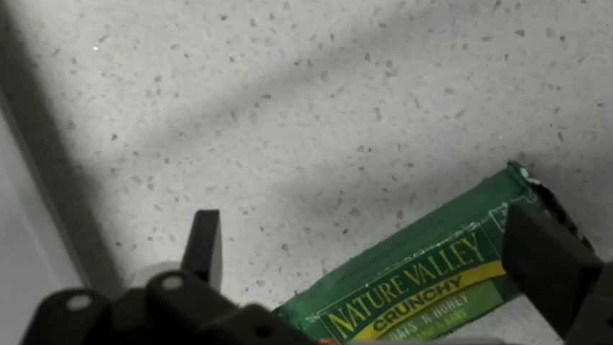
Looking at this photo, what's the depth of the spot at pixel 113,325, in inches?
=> 4.1 inches.
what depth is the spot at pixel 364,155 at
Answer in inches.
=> 7.8 inches.
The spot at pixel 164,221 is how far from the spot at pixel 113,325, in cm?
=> 10.1 centimeters.
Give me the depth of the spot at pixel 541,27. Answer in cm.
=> 18.5 centimeters.
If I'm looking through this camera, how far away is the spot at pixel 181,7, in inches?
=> 6.9 inches.
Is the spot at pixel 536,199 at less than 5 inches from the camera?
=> No.
